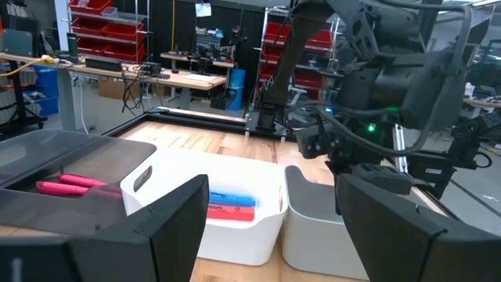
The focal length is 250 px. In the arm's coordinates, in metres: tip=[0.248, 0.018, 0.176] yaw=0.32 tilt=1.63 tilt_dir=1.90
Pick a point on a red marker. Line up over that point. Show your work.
Red marker: pixel (220, 211)
Going straight down, the gripper lands: below the image
Gap right in the image ~ -0.035 m
Gap up in the image ~ 0.235 m
Image right, in the arm's axes = (cos(yaw), sin(yaw)) = (cos(0.32), sin(0.32)) = (0.949, 0.315)
Image up, in the arm's axes = (-sin(yaw), cos(yaw)) = (-0.315, 0.949)
Move = gap right * image right + gap up * image up = -0.035 * (0.949, 0.315) + 0.235 * (-0.315, 0.949) = (-0.107, 0.212) m
Target = tip + move = (0.248, 0.018) + (-0.107, 0.212) = (0.141, 0.230) m
Length of the move = sqrt((-0.107)**2 + 0.212**2) = 0.237 m
Already lined up (within 0.02 m)? 0.237 >= 0.02, so no
